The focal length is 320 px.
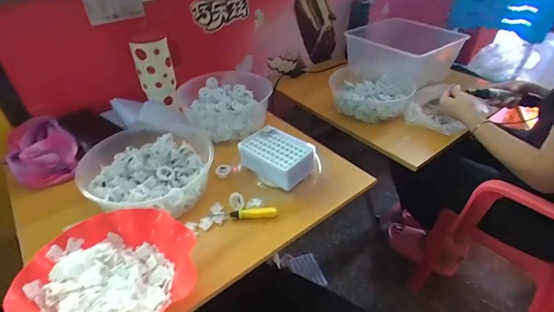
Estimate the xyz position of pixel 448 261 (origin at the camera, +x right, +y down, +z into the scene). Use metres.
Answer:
(0.605, 0.371, 1.119)

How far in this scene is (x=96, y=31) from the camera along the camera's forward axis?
29.32 inches

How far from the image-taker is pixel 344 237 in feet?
4.077

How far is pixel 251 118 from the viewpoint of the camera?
761mm

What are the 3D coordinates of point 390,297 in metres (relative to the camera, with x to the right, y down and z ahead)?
(0.373, 0.463, 1.038)

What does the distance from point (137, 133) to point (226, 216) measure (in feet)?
0.994

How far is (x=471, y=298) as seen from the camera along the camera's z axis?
40.61 inches

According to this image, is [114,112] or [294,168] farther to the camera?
[114,112]

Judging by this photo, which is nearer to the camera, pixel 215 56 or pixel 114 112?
pixel 114 112

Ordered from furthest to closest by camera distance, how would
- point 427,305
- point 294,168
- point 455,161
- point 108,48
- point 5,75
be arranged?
point 427,305 > point 455,161 > point 108,48 > point 5,75 > point 294,168

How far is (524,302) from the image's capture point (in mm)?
1109

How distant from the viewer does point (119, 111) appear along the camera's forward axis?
0.778 meters

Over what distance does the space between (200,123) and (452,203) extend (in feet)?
2.792

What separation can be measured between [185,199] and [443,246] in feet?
2.986

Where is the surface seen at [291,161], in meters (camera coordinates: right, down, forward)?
(0.028, 0.011, 0.609)

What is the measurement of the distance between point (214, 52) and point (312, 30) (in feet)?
1.143

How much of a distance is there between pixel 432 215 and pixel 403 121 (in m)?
0.429

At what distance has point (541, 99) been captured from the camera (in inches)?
33.86

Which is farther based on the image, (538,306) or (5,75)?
(538,306)

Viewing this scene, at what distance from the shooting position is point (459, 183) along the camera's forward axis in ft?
3.180

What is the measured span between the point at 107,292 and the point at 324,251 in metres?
0.919

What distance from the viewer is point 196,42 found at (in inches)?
41.55

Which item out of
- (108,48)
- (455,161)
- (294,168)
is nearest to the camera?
(294,168)
